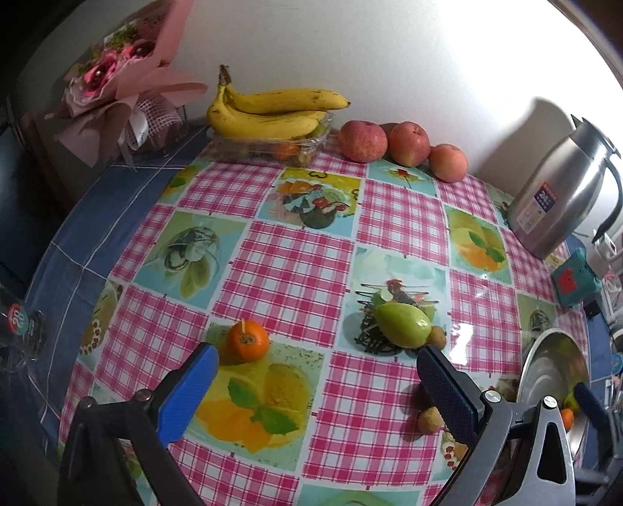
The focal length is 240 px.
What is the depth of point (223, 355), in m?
0.202
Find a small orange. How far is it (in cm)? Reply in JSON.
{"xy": [247, 338], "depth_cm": 18.2}
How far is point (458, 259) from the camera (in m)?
0.270
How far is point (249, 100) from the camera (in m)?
0.284
